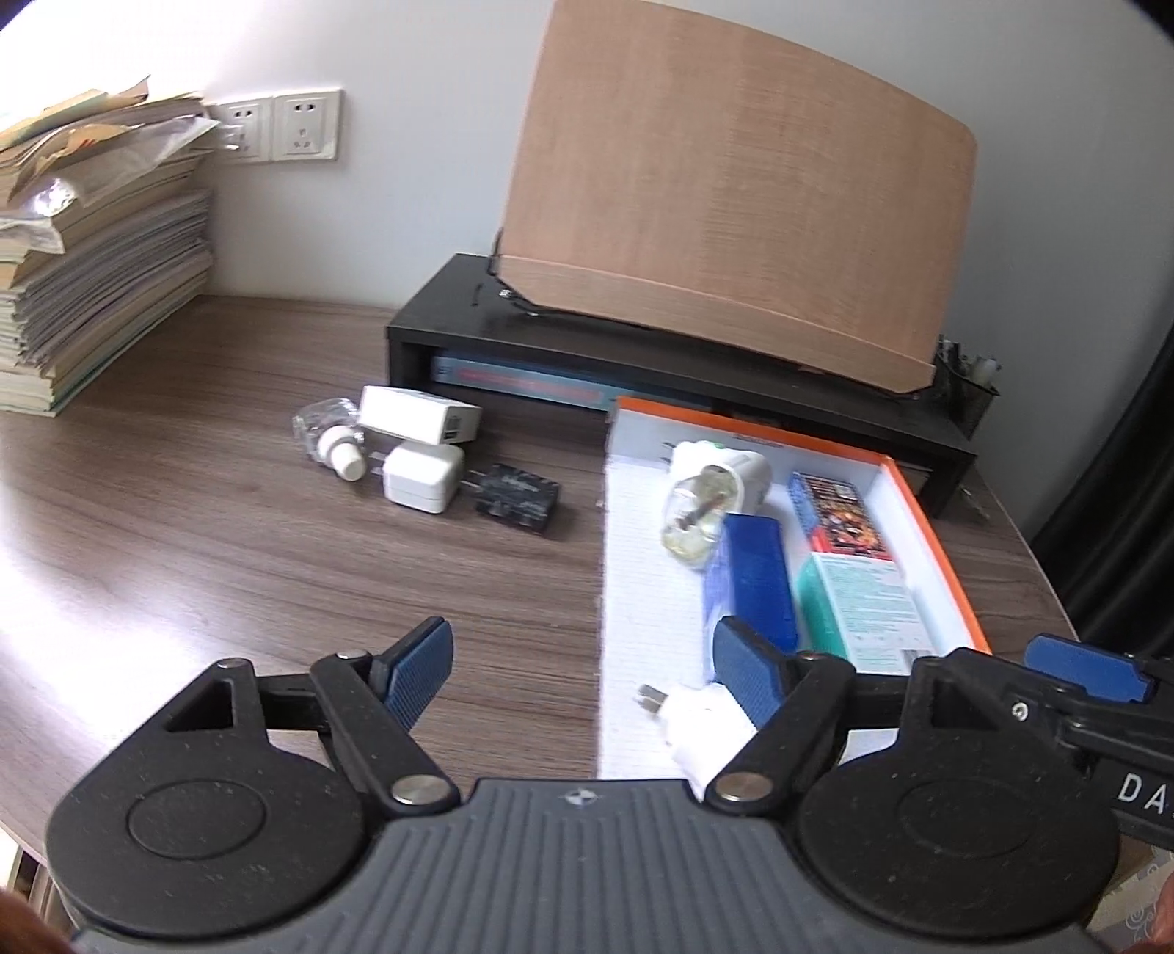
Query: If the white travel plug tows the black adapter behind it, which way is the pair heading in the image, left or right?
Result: Right.
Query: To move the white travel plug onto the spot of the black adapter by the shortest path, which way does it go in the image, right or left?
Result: Left.
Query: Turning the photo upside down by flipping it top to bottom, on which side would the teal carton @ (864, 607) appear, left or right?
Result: Right.
